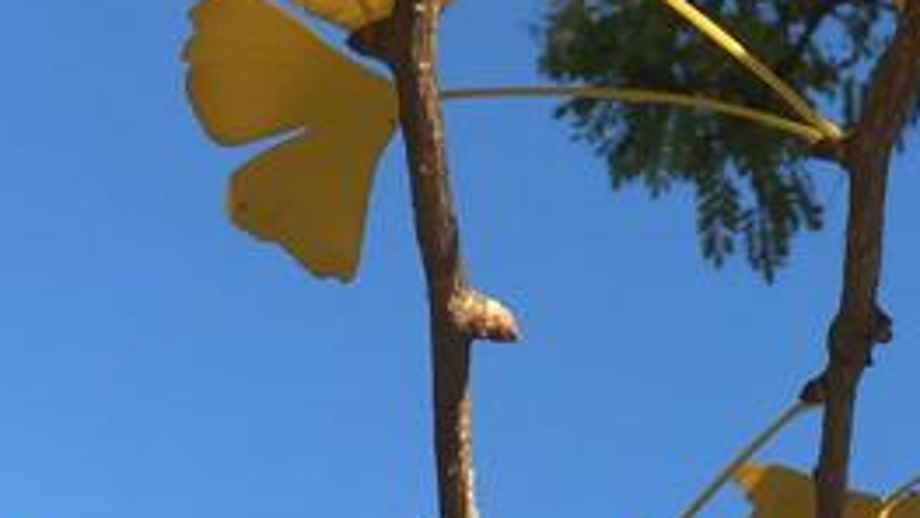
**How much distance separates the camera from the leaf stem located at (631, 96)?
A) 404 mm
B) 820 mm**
A) 404 mm

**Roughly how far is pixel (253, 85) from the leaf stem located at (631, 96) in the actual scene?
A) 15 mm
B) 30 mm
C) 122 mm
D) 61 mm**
D) 61 mm

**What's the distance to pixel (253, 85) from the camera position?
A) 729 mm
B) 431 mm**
B) 431 mm

